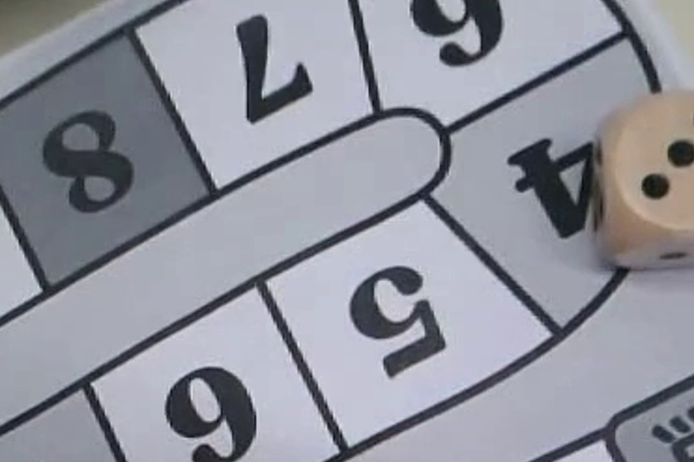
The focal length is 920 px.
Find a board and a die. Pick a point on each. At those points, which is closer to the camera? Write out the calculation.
Board: pixel (234, 251), depth: about 21.8 cm
Die: pixel (679, 161), depth: about 18.3 cm
Comparison: 18.3 < 21.8
Closer to the camera: die
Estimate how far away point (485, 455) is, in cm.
20.6
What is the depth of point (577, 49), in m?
0.215
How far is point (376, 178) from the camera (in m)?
0.217
